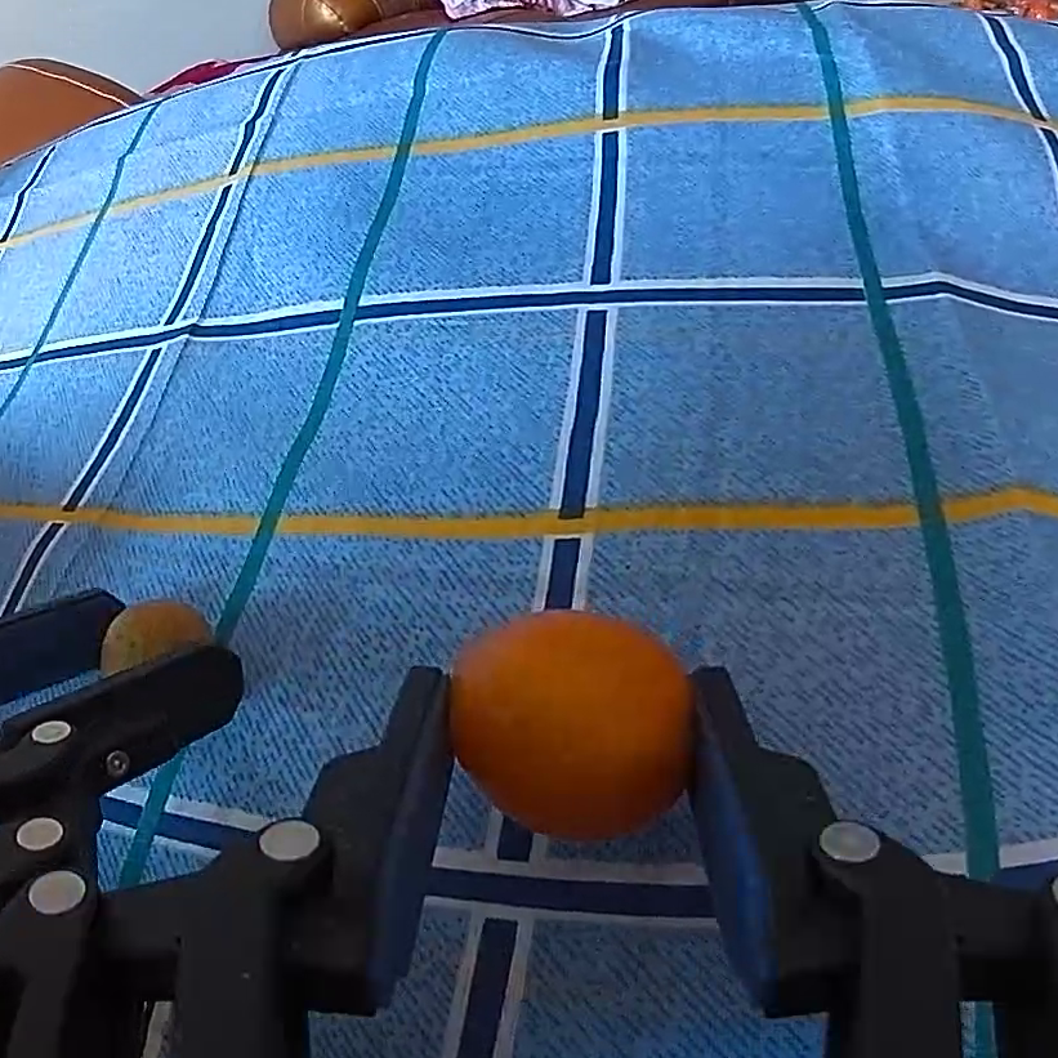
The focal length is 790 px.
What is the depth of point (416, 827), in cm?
8.6
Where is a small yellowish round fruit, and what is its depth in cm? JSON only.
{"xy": [147, 630], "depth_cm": 14.8}
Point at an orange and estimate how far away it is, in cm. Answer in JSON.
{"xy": [568, 705], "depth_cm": 10.2}
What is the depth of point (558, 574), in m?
0.166
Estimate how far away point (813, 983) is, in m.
0.060
